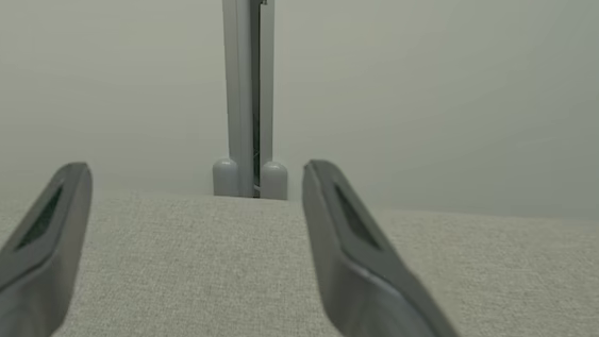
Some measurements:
the spot at pixel 303,279 z distance from camera = 35.0 centimetres
distance to the spot at pixel 50,139 minus distance to the spot at pixel 221,241 = 38.0 centimetres
depth reading for the spot at pixel 483,195 = 77.8 centimetres
